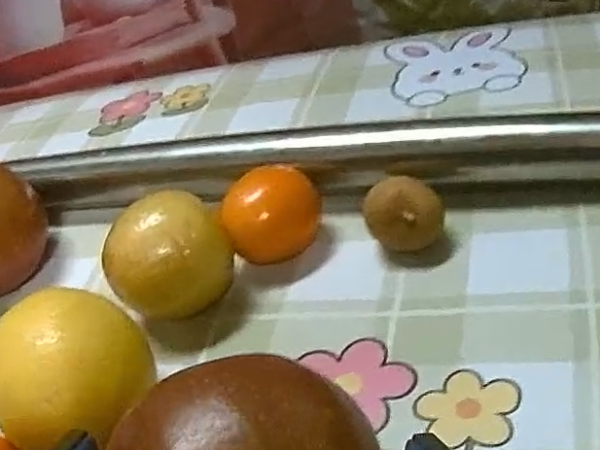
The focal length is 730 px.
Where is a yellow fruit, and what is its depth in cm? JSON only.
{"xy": [66, 363], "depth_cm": 19.9}
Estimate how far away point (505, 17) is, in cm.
56.0
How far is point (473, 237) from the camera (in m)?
0.251
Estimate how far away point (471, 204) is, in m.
0.263
